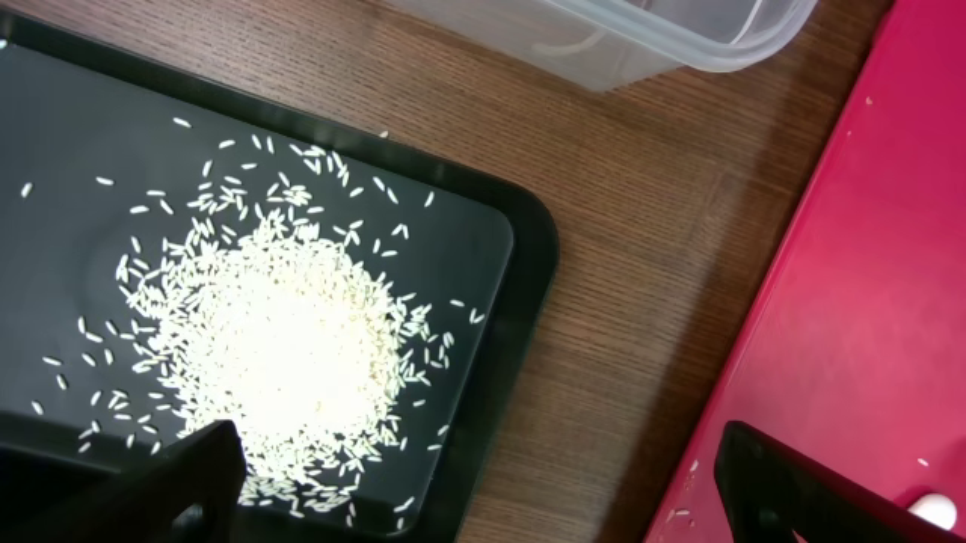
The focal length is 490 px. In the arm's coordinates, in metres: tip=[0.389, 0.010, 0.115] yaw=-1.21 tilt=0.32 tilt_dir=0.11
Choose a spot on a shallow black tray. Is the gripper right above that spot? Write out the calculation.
Shallow black tray: pixel (35, 438)
Spot straight below the gripper: (458, 308)
Error right in the image ≈ -0.184 m
Error up in the image ≈ -0.057 m
Image right, in the arm's axes = (cos(yaw), sin(yaw)) = (cos(-1.21), sin(-1.21)) = (0.353, -0.936)
Image up, in the arm's axes = (-sin(yaw), cos(yaw)) = (0.936, 0.353)
Move = error right · image right + error up · image up = -0.184 · (0.353, -0.936) + (-0.057) · (0.936, 0.353) = (-0.118, 0.152) m
New position = tip + move = (0.389, 0.010) + (-0.118, 0.152) = (0.271, 0.162) m
Distance to move = √((-0.118)² + 0.152²) = 0.192 m
Lined up (within 0.02 m)? 0.192 ≥ 0.02, so no
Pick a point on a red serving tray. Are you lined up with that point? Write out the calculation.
Red serving tray: pixel (842, 377)
Spot straight below the gripper: (458, 308)
Error right in the image ≈ 0.192 m
Error up in the image ≈ -0.039 m
Image right, in the arm's axes = (cos(yaw), sin(yaw)) = (cos(-1.21), sin(-1.21)) = (0.353, -0.936)
Image up, in the arm's axes = (-sin(yaw), cos(yaw)) = (0.936, 0.353)
Move = error right · image right + error up · image up = 0.192 · (0.353, -0.936) + (-0.039) · (0.936, 0.353) = (0.031, -0.193) m
New position = tip + move = (0.389, 0.010) + (0.031, -0.193) = (0.420, -0.183) m
Distance to move = √(0.031² + (-0.193)²) = 0.195 m
Lined up (within 0.02 m)? 0.195 ≥ 0.02, so no
